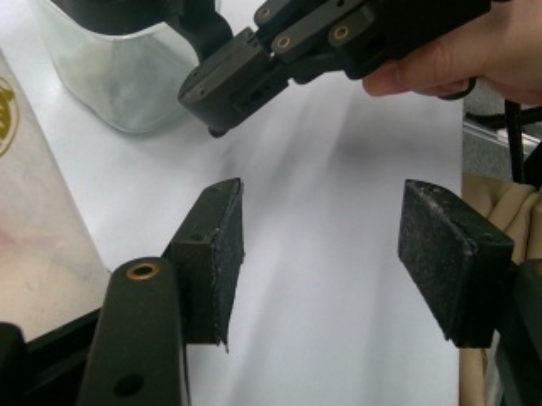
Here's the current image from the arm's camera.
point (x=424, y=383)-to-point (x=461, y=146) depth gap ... 7.7cm
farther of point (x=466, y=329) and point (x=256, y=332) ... point (x=256, y=332)
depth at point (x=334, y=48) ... 12.0cm
